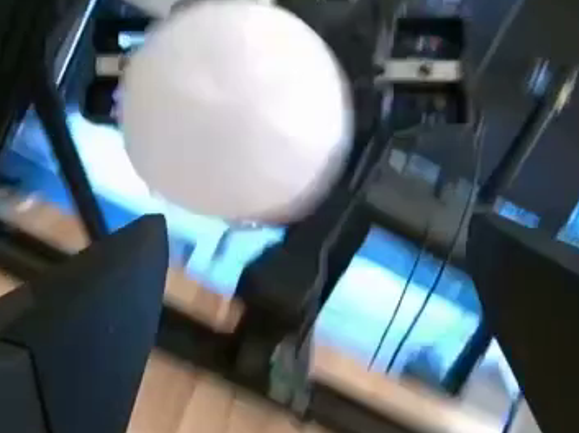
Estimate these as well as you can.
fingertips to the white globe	6.7 cm
